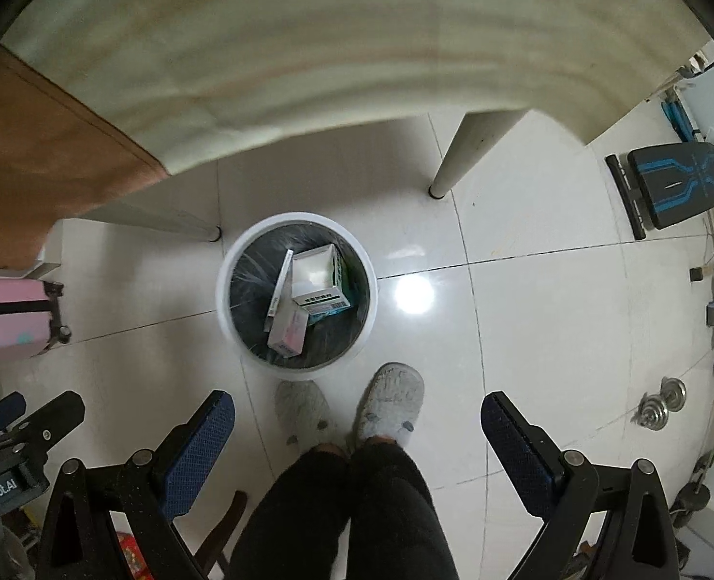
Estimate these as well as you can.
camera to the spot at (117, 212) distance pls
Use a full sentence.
The spot at (117, 212) appears at a camera distance of 33.9 centimetres.
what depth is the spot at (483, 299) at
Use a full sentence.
Seen from the camera, the spot at (483, 299) lies at a depth of 65.9 centimetres.
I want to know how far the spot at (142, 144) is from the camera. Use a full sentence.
The spot at (142, 144) appears at a camera distance of 17.8 centimetres.
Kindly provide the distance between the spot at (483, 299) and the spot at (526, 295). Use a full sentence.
The Euclidean distance from the spot at (483, 299) to the spot at (526, 295) measures 12.4 centimetres.
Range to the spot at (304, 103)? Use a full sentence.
The spot at (304, 103) sits 19.6 centimetres from the camera.
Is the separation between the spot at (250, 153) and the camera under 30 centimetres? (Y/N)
N.
